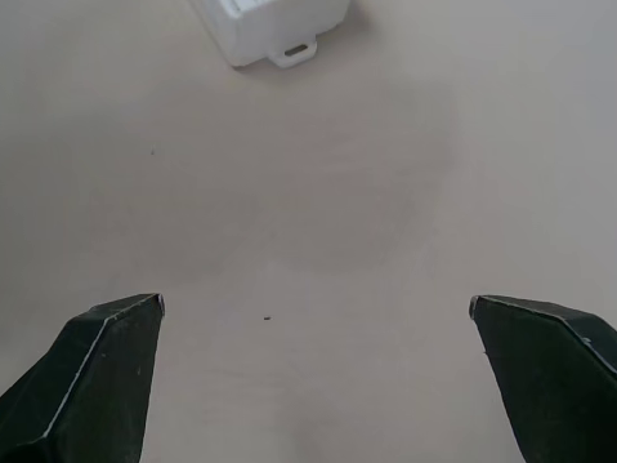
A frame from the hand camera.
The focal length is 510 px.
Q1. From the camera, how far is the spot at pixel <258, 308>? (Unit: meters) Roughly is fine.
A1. approximately 0.19 meters

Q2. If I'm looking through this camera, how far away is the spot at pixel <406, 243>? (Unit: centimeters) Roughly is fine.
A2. approximately 21 centimeters

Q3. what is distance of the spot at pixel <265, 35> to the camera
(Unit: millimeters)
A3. approximately 210 millimeters

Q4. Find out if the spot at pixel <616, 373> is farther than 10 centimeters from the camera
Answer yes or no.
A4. no

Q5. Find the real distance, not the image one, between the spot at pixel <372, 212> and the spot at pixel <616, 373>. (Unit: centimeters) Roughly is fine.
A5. approximately 15 centimeters

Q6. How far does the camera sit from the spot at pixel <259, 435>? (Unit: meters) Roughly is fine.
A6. approximately 0.17 meters

